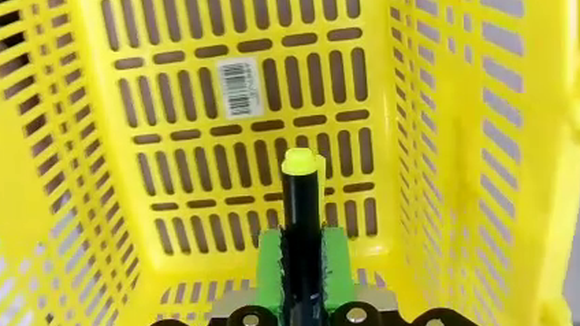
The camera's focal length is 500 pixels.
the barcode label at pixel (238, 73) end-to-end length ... 3.7 cm
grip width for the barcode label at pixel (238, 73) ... 2.4 cm
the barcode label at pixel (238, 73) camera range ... 30.7 cm
